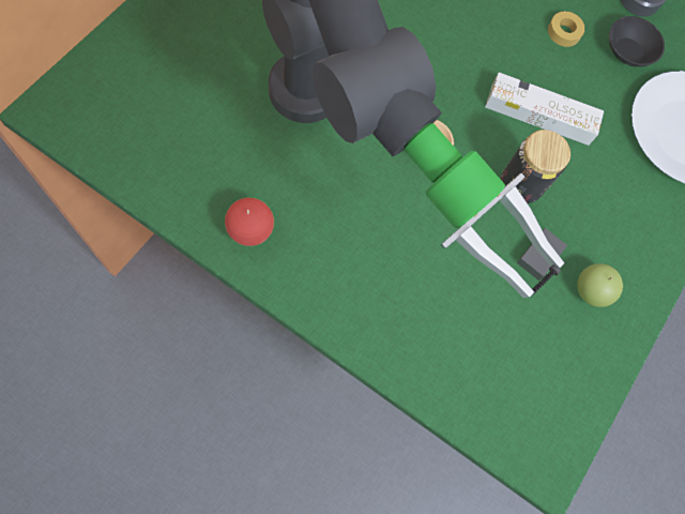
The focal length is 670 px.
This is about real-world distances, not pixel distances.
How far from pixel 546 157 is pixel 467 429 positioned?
414 mm

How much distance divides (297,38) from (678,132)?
703 mm

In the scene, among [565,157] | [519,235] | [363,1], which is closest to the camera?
[363,1]

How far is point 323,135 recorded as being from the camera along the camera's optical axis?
1089mm

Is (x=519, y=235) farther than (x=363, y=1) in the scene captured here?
Yes

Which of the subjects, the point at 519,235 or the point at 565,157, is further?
the point at 519,235

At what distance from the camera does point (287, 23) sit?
2.874ft

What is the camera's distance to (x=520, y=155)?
0.993 metres

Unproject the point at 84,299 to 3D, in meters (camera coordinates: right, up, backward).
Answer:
(-0.668, -0.110, -1.772)

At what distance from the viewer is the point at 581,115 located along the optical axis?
1101 mm

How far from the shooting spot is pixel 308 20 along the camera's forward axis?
2.905ft

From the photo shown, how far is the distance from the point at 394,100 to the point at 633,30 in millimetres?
757

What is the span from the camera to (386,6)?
1.183 metres

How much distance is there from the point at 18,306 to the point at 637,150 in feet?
4.932

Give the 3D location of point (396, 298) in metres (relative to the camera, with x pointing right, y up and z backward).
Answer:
(0.082, -0.062, -1.009)

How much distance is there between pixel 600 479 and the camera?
1727 millimetres

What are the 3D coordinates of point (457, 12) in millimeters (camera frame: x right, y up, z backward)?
(207, 440, -1194)

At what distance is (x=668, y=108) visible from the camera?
116.2 cm

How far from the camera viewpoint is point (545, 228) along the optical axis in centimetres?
104.3

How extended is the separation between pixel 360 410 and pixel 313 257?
2.704 feet

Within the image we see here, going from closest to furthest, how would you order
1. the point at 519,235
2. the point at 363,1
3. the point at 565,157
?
the point at 363,1 < the point at 565,157 < the point at 519,235

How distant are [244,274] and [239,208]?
102 millimetres
